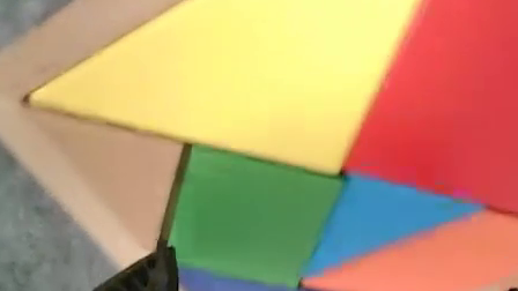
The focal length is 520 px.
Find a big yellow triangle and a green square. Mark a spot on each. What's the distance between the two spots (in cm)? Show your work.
Big yellow triangle: pixel (265, 66), depth ≈ 10.6 cm
Green square: pixel (250, 216), depth ≈ 12.6 cm
Difference in the image plane ≈ 3.2 cm
Depth difference = 12.6 − 10.6 = 2.0 cm
Straight-line distance = √(difference in the image plane² + depth difference²) = √(3.2² + 2.0²) = 3.8 cm
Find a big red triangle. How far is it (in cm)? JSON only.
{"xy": [475, 116], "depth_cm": 11.1}
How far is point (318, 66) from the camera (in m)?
0.11
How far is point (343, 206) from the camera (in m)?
0.13
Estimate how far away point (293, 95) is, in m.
0.11
